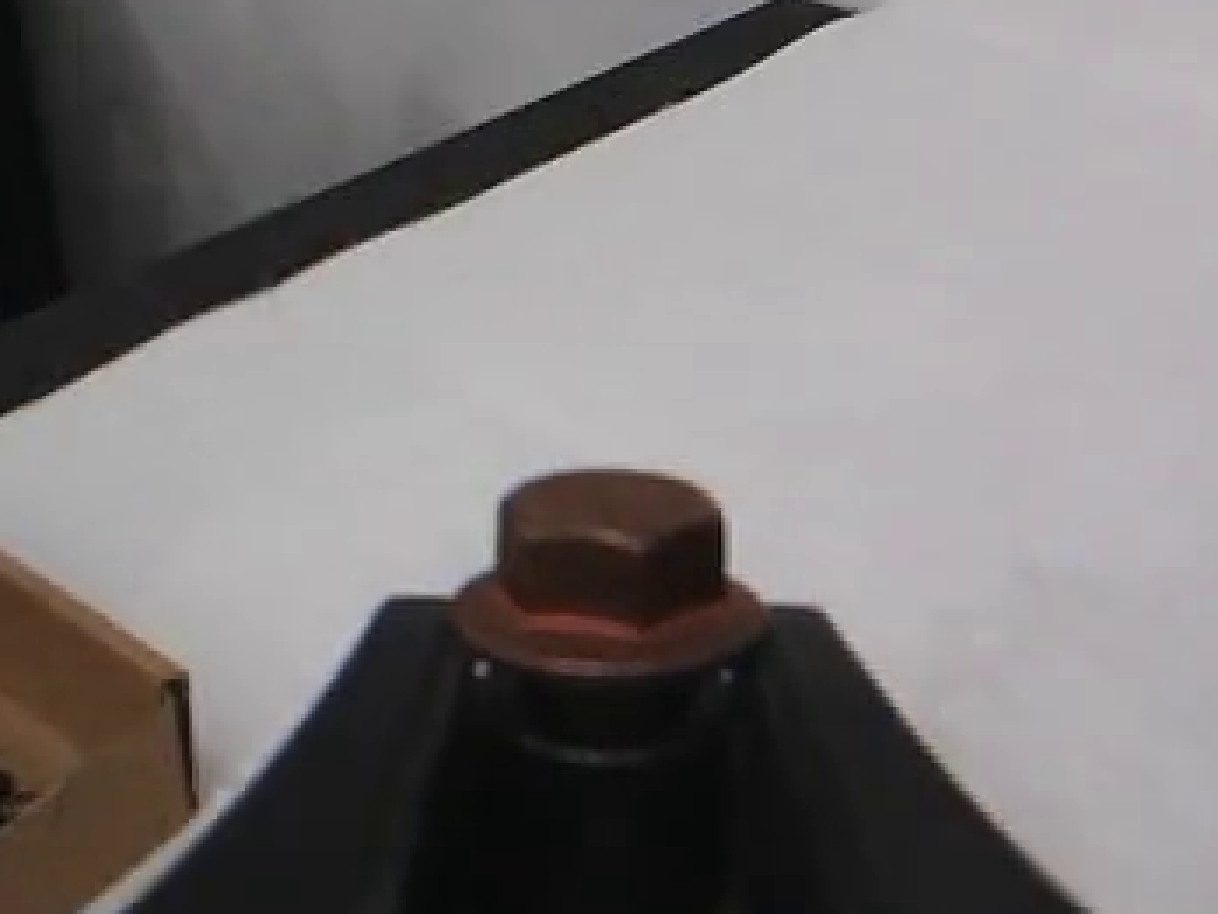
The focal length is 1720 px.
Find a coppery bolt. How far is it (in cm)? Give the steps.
Pixel: (593, 544)
Edges: (498, 549), (726, 549)
Size in the image = 726 − 498 = 228 px
Real size ≈ 1.5 cm
Depth = focal length × real size / size in the image = 1720 × 1.5 / 228 = 11.3 cm
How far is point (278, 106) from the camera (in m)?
1.25
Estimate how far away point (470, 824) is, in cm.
10.7
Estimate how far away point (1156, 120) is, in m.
0.75
